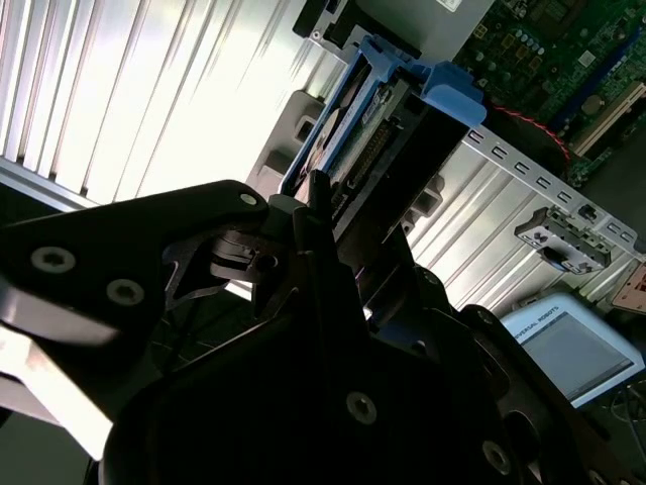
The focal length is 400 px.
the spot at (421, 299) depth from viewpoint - 11 cm
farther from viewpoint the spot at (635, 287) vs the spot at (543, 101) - The spot at (635, 287)
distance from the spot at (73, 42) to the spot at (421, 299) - 47 cm
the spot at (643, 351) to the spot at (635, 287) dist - 10 cm
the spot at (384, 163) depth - 13 cm
